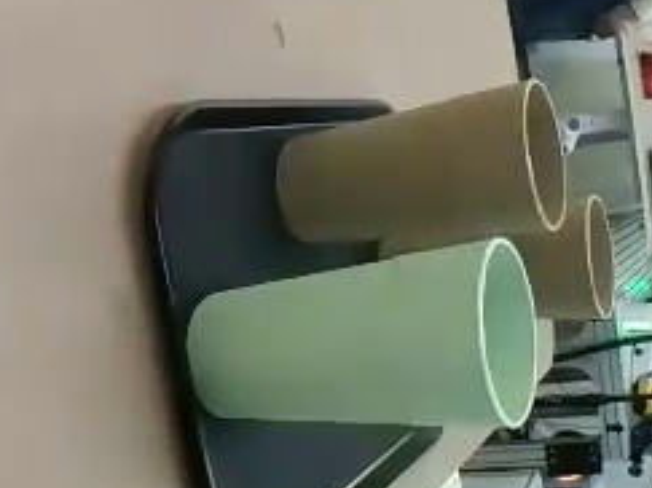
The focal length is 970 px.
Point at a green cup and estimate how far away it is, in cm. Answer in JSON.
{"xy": [366, 336], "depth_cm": 42.3}
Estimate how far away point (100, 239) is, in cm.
42.1
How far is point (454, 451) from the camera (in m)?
0.810
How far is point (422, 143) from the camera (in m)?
0.519
